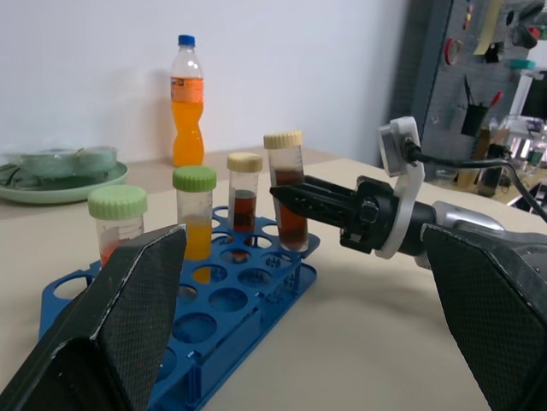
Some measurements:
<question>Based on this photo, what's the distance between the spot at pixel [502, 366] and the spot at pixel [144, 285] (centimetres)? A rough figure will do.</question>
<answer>7 centimeters</answer>
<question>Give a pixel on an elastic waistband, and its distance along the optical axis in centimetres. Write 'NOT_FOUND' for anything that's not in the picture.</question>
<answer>NOT_FOUND</answer>
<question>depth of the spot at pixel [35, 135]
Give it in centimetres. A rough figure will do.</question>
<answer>57 centimeters</answer>
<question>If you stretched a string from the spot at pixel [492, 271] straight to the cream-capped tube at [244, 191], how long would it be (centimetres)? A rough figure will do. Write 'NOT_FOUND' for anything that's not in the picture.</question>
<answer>27 centimeters</answer>
